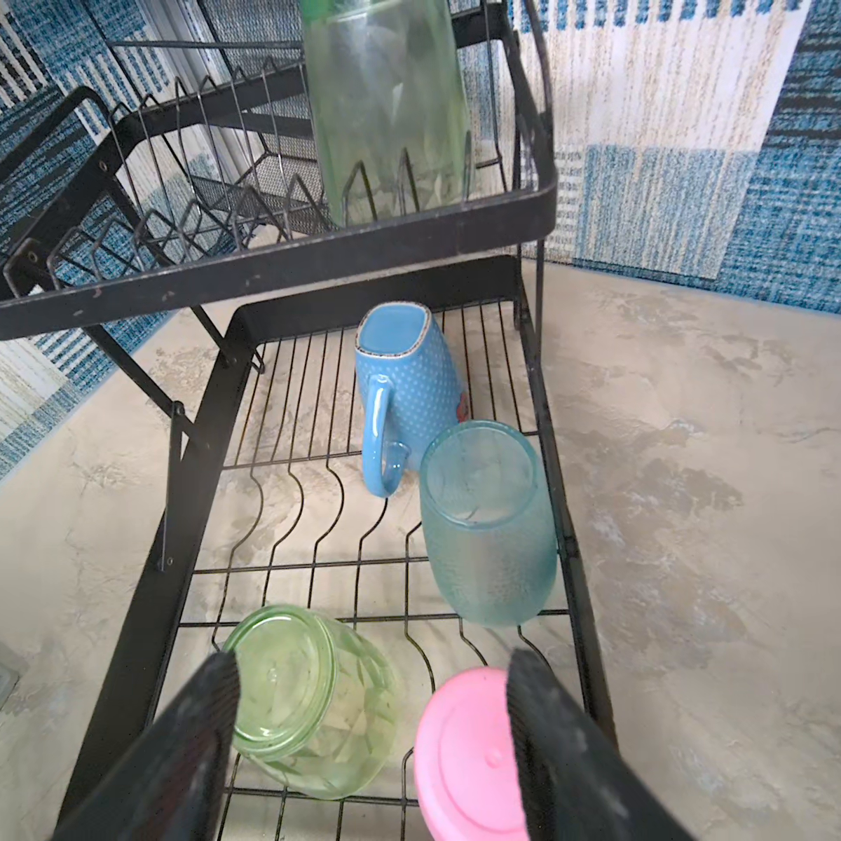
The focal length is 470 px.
At what distance from the camera does the translucent green cup seen at (315, 728) appear?
0.221 m.
tool tip to the blue mug, distance please
0.236 m.
can u tell if the translucent green cup seen at (315, 728) is left or right of gripper
Left.
The opaque pink tumbler — depth?
0.182 m.
Relative to the gripper's current aim, how far over and up or down is the opaque pink tumbler?
Right by 0.035 m, down by 0.099 m.
